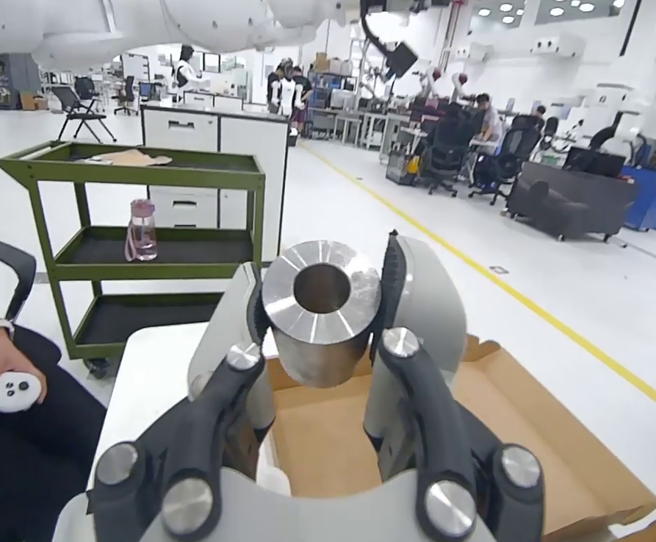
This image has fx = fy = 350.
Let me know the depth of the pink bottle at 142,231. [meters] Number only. 1.24
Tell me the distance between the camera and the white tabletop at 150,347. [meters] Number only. 0.62
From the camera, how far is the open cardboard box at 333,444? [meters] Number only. 0.47
